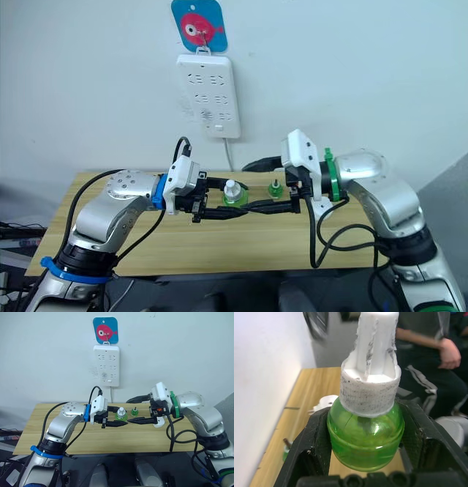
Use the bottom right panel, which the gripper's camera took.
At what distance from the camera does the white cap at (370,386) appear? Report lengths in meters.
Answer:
0.058
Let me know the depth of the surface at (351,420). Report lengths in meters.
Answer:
0.067
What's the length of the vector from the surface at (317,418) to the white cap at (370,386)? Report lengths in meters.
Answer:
0.035
